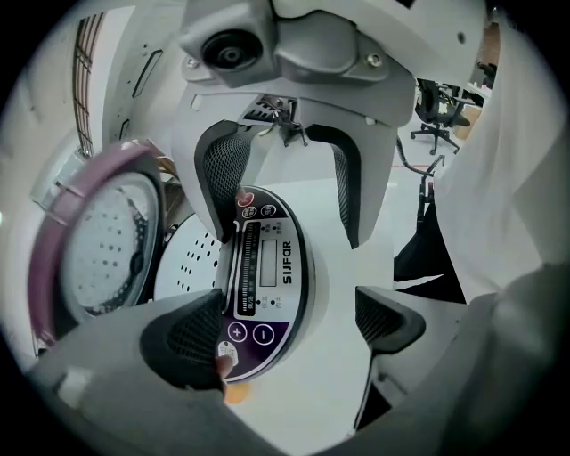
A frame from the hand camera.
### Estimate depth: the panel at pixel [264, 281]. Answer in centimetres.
9.8 cm

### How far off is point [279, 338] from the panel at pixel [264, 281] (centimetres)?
4.4 cm

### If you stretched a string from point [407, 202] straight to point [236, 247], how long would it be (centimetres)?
140.4 cm

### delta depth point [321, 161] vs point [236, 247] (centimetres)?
145.4 cm

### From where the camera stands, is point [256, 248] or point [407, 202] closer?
point [256, 248]

